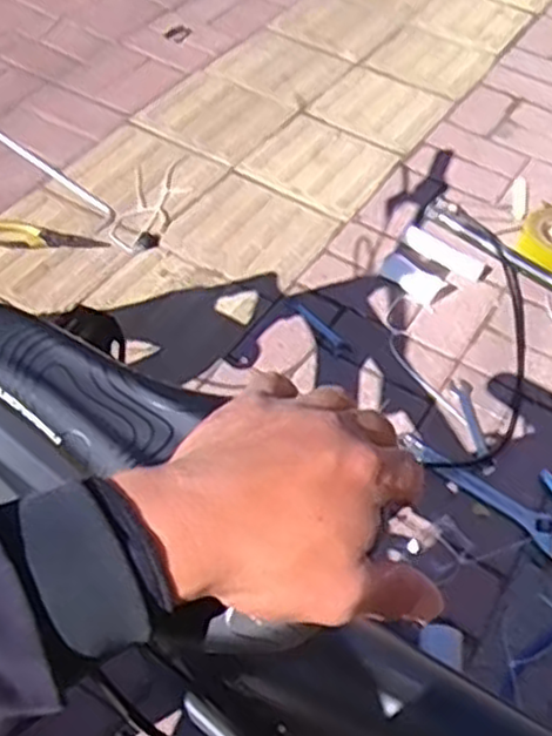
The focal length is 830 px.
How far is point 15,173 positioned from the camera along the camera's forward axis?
1.511 m

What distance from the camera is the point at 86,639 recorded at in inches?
12.08

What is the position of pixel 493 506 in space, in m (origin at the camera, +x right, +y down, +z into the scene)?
(0.293, 0.186, 1.114)

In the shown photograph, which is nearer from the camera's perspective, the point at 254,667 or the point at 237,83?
the point at 254,667

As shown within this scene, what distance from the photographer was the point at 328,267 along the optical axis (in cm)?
138.0

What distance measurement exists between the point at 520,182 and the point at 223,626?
133.6 cm

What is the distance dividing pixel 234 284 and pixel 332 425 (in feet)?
3.218

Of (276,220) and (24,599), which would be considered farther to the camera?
(276,220)

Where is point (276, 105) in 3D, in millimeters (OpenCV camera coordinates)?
(1, -508, 1598)

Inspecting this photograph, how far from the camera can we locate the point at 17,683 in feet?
0.963

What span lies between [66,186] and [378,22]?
82.7cm

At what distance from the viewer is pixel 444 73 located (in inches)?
67.72

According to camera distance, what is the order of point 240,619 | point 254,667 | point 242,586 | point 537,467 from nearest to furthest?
point 242,586 < point 240,619 < point 254,667 < point 537,467

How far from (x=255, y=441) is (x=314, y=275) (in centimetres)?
101.8

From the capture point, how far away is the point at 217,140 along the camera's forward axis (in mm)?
1554

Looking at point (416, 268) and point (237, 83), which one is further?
point (237, 83)

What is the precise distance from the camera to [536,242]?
1421mm

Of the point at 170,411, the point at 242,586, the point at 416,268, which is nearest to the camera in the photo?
the point at 242,586

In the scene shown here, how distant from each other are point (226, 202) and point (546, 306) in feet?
1.872

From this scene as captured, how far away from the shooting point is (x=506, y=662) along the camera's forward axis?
0.983 m

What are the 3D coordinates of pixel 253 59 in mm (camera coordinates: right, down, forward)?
(-47, -642, 1720)

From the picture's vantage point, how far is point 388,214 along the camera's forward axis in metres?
1.454

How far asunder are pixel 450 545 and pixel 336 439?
75.1 cm
